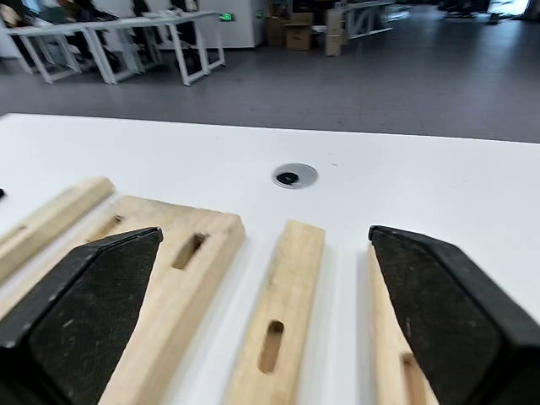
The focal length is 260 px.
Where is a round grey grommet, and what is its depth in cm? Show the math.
Pixel: (291, 175)
Opposite edges: (272, 175), (317, 175)
Apparent span = 317 - 272 = 45 px
Actual span ≈ 5.7 cm
Distance from the camera = focal length × actual span / apparent span = 260 × 5.7 / 45 = 32.9 cm
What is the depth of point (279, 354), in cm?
14.7
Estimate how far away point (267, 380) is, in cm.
13.6
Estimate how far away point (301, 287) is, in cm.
17.9
